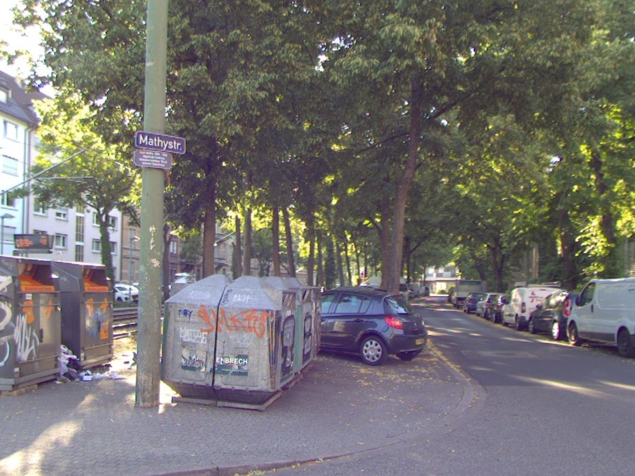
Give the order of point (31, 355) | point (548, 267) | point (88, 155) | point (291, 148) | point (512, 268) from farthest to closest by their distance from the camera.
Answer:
point (512, 268), point (548, 267), point (88, 155), point (291, 148), point (31, 355)

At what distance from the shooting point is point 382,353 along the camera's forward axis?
43.3ft

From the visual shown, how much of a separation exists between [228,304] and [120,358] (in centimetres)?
438

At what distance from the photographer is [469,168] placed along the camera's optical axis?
2402 cm

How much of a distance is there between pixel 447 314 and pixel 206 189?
20.4 metres

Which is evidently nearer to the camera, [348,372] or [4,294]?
[4,294]

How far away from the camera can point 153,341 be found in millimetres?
6986

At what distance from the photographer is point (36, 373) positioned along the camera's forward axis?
7756mm

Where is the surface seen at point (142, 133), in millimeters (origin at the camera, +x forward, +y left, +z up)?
(6785, 2099, 1204)

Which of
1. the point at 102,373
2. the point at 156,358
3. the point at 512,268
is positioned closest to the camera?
the point at 156,358

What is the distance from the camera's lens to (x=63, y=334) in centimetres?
914

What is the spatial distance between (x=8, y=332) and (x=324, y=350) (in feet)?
23.4

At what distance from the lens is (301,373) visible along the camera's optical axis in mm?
9621

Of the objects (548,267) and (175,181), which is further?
(548,267)

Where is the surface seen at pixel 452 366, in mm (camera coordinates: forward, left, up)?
(12011, -2713, -2531)

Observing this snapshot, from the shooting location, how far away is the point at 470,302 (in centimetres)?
3972

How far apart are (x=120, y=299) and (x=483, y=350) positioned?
78.6 feet

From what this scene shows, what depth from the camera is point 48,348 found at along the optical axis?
806cm

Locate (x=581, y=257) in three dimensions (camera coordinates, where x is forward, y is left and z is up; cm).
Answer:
(3174, -1351, -102)

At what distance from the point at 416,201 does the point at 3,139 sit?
34.2m

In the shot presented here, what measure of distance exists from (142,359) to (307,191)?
63.7 feet

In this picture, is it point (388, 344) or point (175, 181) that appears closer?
point (388, 344)

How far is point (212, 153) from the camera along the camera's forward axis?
1429 cm
